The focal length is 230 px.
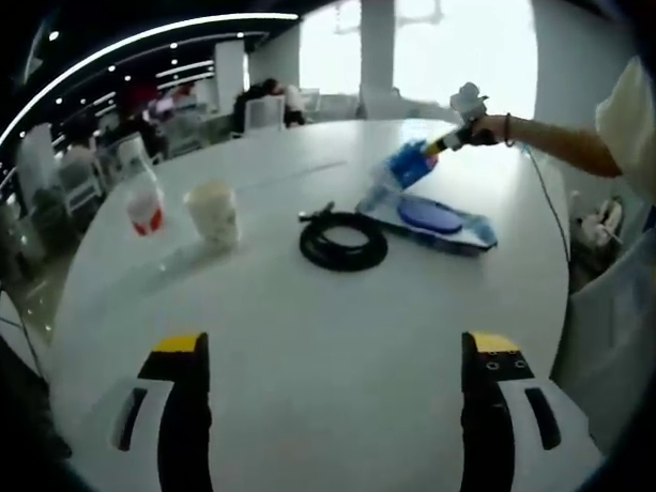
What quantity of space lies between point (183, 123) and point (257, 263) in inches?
112.38

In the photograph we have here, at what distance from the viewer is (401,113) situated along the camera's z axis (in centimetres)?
144.3

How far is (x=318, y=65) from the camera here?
2989 millimetres

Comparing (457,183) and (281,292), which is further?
(457,183)

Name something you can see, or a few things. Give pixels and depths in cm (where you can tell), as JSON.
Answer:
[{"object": "red label", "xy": [152, 219], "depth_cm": 20.7}, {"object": "coiled black cable", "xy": [342, 243]}, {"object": "white cup", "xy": [213, 212], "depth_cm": 24.6}, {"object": "blue disc", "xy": [429, 217], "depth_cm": 31.5}]

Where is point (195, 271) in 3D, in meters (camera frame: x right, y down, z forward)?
(-0.170, 0.033, 0.254)

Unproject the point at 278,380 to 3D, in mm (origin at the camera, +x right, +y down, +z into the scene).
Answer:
(-40, 109, 158)

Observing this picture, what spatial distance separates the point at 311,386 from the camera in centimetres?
15.4

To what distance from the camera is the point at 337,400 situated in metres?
0.145

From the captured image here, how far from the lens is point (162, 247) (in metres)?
0.291

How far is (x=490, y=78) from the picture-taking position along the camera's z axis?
1.240m

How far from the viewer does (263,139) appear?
0.828 m

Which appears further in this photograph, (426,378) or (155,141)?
(155,141)

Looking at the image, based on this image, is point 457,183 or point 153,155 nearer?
point 457,183

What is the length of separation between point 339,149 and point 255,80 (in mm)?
5786

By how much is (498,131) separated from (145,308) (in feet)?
2.055

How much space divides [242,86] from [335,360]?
18.951ft

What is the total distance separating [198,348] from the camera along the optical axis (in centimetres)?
8.1
